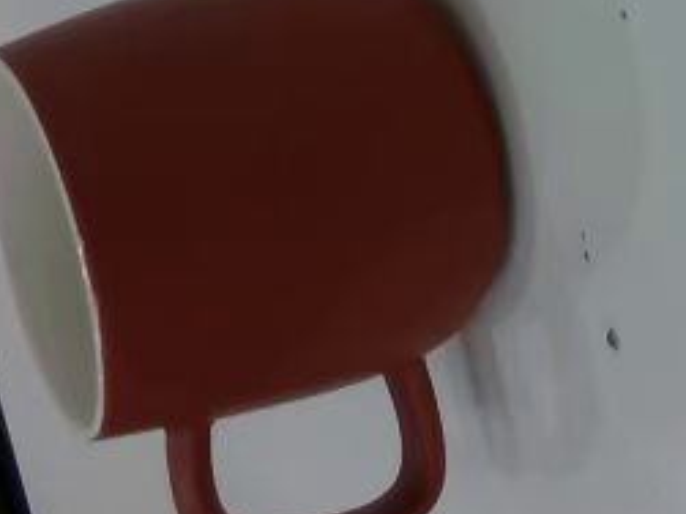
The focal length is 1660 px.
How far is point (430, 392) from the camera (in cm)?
35.8
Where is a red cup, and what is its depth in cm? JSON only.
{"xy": [247, 159], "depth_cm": 30.5}
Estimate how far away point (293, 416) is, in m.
0.488
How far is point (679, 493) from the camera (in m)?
0.309
